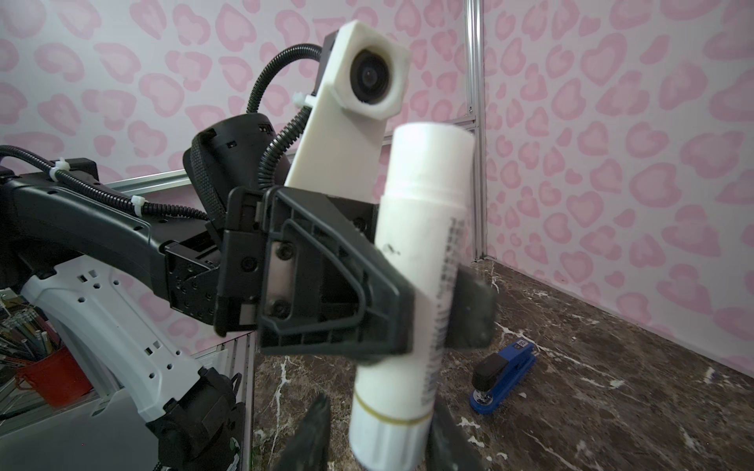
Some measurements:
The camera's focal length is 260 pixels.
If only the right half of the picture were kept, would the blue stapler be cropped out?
No
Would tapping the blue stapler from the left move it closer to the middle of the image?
No
